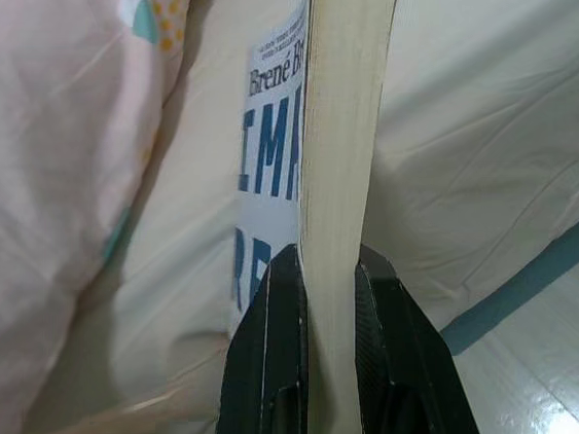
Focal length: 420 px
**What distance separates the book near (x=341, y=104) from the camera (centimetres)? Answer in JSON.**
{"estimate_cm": 8.3}

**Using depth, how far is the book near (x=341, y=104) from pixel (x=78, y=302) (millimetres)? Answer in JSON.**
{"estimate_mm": 214}

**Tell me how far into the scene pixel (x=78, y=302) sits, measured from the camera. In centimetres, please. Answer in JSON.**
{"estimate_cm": 23.7}

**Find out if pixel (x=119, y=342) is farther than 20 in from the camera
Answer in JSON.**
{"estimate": false}

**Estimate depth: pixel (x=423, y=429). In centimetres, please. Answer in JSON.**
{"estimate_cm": 6.5}

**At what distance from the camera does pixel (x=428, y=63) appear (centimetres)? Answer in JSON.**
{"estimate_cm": 23.8}

